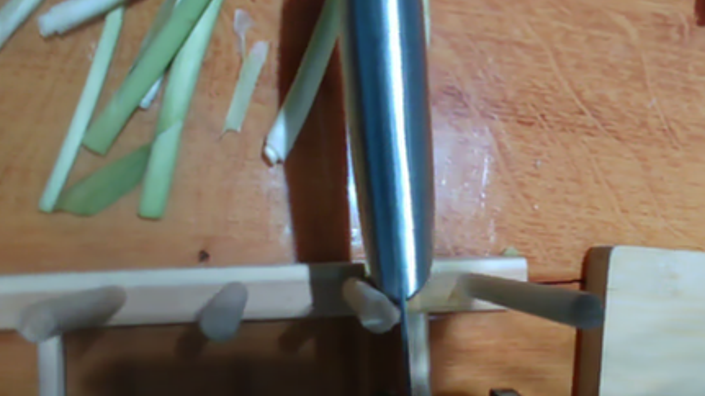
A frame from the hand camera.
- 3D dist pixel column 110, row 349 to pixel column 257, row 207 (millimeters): 76
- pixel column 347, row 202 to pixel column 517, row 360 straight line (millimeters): 90
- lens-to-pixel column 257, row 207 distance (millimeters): 279
